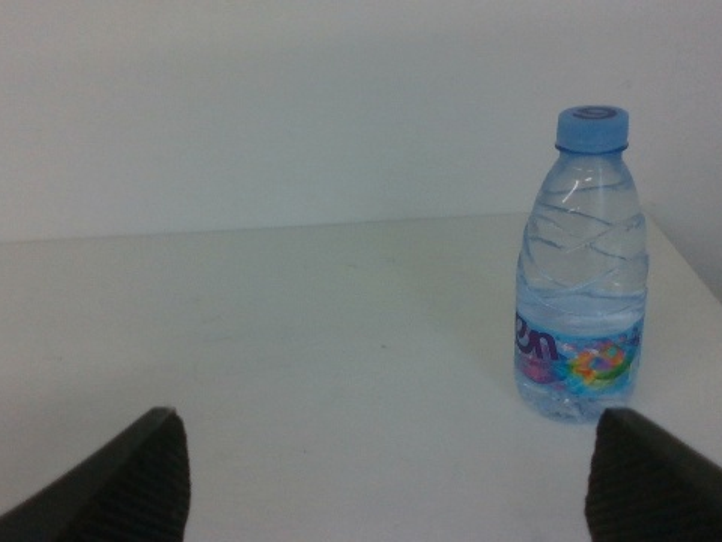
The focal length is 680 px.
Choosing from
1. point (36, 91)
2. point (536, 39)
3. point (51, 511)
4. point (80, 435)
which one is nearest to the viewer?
point (51, 511)

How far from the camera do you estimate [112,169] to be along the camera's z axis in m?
0.639

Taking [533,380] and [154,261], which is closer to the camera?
[533,380]

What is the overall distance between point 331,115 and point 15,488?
1.263 ft

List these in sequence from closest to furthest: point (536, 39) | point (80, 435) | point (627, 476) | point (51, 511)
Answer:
point (51, 511) < point (627, 476) < point (80, 435) < point (536, 39)

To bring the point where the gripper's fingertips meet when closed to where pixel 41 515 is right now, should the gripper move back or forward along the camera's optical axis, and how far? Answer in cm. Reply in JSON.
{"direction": "back", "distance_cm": 3.8}

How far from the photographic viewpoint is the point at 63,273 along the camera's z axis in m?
0.606

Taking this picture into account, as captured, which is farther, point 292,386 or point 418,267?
point 418,267

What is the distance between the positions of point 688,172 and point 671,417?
1.008 ft

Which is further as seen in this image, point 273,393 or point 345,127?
point 345,127

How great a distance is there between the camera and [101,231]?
672mm

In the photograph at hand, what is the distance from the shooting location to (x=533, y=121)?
0.602 m

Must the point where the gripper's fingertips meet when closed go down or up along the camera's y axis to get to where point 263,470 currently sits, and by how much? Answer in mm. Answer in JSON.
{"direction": "down", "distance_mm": 76}

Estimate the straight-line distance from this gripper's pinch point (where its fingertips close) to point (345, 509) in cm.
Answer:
23.8

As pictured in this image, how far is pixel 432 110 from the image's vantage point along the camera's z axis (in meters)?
0.602

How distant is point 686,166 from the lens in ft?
1.994

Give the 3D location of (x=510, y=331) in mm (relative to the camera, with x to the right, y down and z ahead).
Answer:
(104, 42, 472)

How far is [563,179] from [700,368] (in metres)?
0.174

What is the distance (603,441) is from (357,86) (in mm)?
520

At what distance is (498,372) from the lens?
0.433 meters

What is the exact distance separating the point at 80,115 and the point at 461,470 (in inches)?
18.43

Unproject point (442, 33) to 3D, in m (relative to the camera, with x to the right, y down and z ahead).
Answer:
(0.068, -0.198, 0.569)

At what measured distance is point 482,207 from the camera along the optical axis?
25.45 inches

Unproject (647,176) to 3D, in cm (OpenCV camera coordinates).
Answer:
(25.7, -8.4, 61.5)

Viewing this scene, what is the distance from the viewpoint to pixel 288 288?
552 mm

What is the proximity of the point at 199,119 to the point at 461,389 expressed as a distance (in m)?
0.352

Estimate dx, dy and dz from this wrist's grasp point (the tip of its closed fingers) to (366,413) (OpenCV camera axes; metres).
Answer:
(-0.002, 0.053, 0.286)
